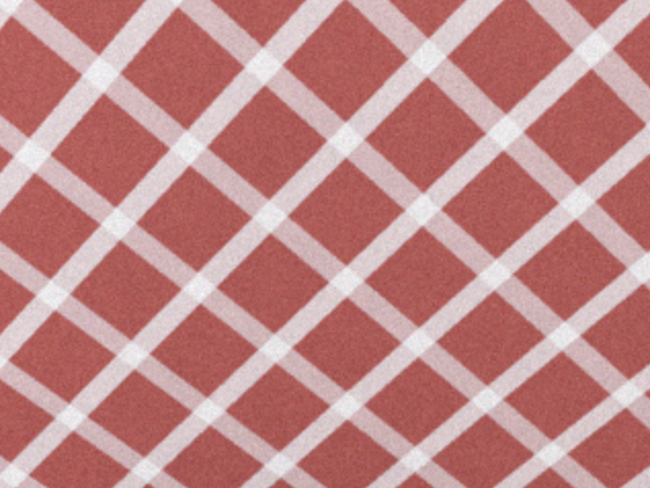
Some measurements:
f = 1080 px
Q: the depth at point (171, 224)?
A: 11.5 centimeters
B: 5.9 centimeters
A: A
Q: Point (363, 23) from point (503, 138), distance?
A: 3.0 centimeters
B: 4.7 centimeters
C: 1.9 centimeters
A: C
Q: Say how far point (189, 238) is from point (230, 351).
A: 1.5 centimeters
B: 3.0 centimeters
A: A
